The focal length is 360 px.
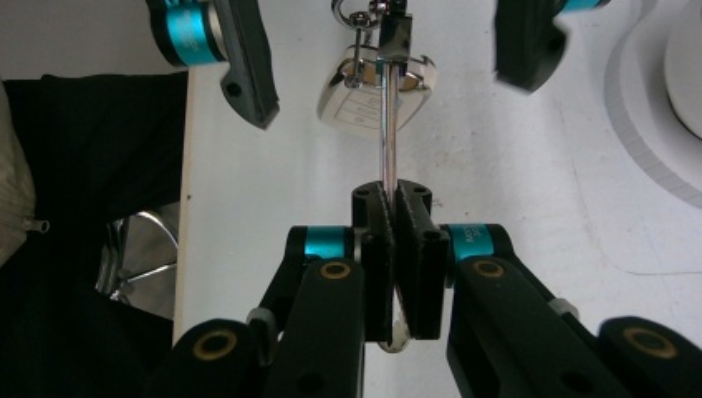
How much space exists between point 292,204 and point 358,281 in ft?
0.581

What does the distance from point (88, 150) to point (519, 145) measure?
0.385m

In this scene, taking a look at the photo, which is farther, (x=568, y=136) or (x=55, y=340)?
(x=55, y=340)

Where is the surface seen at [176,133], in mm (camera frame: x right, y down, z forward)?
(-179, -67, 368)

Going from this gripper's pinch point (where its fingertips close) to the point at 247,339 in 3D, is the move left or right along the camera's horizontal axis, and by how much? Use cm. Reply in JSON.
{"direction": "left", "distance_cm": 2.4}

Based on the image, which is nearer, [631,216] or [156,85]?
[631,216]

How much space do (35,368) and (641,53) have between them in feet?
1.691

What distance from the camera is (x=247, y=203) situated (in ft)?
0.772

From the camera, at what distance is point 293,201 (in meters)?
0.236

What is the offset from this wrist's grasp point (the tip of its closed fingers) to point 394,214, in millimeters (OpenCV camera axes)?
(2, -3, -24)

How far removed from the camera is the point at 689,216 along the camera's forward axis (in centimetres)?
23.8

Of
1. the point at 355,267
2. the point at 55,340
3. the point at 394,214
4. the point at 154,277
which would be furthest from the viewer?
the point at 154,277

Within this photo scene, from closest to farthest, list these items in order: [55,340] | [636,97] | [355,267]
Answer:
[355,267]
[636,97]
[55,340]

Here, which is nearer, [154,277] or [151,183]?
[151,183]

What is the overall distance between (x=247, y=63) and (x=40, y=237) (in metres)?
0.363

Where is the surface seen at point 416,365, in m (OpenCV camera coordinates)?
(0.038, 0.098, 0.210)

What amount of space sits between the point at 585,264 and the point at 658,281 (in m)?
0.046

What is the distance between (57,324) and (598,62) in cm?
48.2

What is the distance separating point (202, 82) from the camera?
0.260 metres

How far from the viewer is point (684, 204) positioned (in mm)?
241

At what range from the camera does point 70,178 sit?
34.3cm

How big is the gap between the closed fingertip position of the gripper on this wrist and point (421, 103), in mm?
49

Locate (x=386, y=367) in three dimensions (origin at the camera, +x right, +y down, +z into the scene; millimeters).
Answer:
(21, 98, 209)

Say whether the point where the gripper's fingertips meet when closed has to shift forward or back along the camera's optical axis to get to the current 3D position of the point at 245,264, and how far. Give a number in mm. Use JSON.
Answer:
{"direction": "forward", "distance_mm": 112}

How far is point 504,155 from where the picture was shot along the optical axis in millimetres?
249

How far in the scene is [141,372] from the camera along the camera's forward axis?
304 mm

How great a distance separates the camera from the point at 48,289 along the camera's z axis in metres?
0.309
